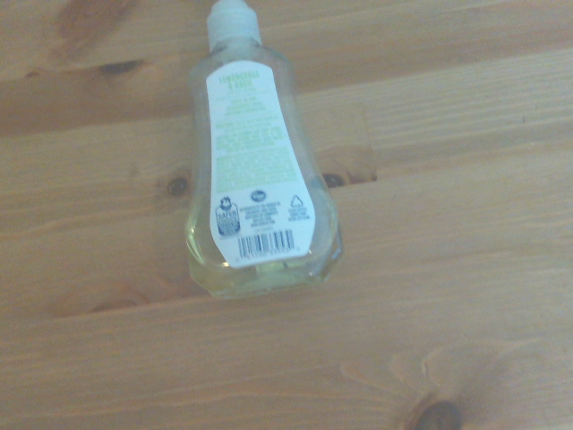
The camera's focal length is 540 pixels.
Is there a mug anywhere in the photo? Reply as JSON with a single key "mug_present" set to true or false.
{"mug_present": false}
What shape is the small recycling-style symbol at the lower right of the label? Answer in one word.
triangle
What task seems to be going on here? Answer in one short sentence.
No action is clearly under way, but the camera may be lining up to pick up the bottle.
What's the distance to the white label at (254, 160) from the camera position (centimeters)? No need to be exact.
26
